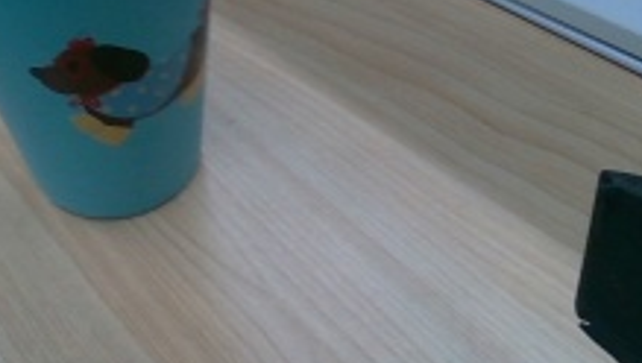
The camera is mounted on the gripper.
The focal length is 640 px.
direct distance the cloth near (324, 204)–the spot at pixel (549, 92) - not found
the spot at pixel (362, 121) to the spot at pixel (496, 89) straight line - 5.7 cm
cup position in the image - (77, 16)
